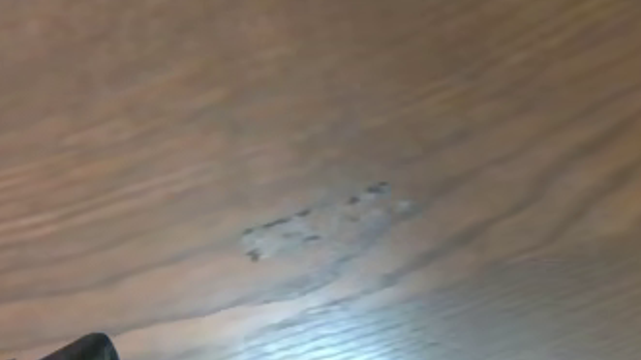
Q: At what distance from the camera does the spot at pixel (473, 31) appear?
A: approximately 279 mm
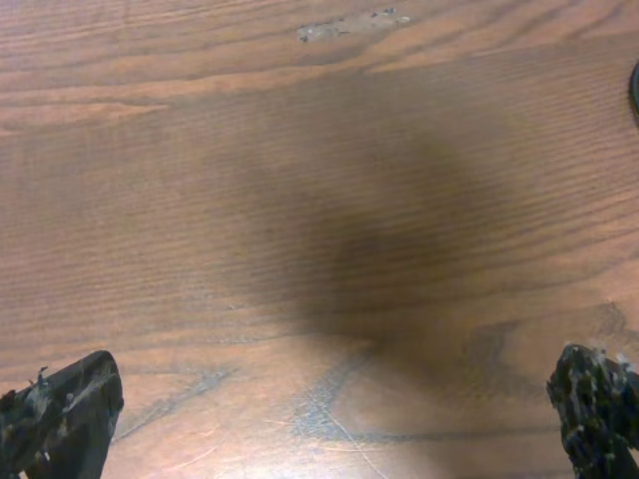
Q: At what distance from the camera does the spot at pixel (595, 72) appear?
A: approximately 287 mm
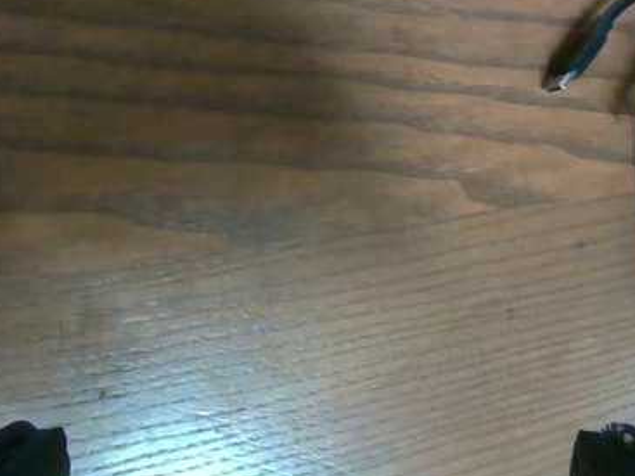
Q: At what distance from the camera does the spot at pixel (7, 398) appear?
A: approximately 139 mm
